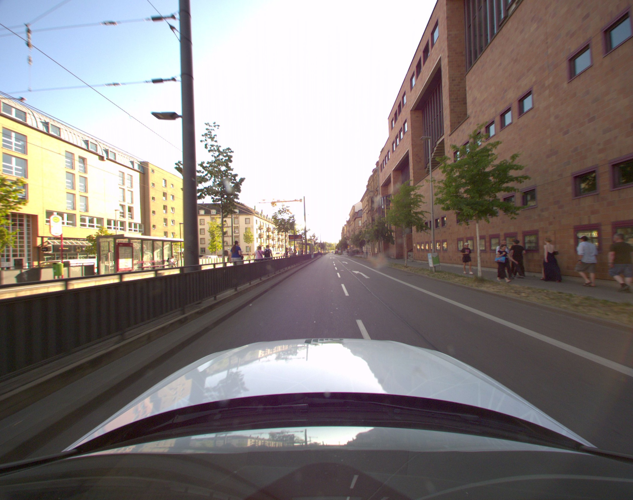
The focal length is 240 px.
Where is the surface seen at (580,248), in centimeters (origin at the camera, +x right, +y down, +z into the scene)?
(891, 1, 811)

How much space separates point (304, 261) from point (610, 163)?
23.8m

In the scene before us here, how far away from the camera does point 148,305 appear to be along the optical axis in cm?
393

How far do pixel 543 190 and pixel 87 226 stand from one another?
49.7 m

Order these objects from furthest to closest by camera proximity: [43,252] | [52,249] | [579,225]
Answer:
[52,249]
[43,252]
[579,225]

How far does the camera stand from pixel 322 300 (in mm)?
7455

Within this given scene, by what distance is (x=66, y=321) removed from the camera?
270 cm

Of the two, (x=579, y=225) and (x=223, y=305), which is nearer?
(x=223, y=305)

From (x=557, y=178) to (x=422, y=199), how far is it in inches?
417

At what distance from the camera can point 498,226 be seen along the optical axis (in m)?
13.1

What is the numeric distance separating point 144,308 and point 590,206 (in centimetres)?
1345

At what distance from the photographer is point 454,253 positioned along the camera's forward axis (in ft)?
58.6

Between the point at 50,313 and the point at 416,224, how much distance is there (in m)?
20.0

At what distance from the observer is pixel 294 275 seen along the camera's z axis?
613 inches

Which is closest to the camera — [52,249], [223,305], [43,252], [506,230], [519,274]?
[223,305]

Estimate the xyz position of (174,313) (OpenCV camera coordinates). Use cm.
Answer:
(-291, 127, 470)

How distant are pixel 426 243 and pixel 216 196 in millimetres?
20480

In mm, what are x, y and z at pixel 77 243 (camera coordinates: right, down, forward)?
(-33716, -768, 32824)

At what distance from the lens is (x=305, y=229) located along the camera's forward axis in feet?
104

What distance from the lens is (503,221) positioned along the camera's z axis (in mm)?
12686

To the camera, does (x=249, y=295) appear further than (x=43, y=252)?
No

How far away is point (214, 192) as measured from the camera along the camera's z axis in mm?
8236

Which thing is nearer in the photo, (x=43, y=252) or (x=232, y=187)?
(x=232, y=187)
